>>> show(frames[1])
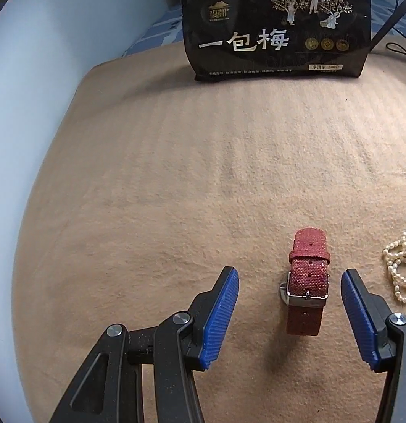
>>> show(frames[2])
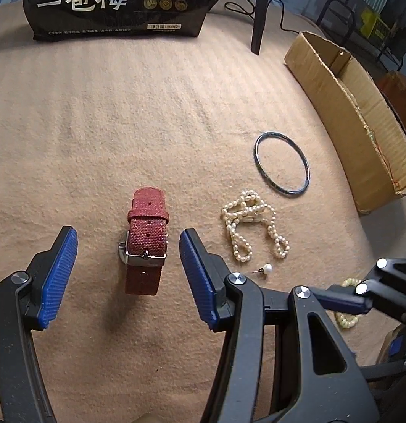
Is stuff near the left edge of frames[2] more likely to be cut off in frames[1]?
No
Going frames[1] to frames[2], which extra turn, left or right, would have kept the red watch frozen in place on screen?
Left
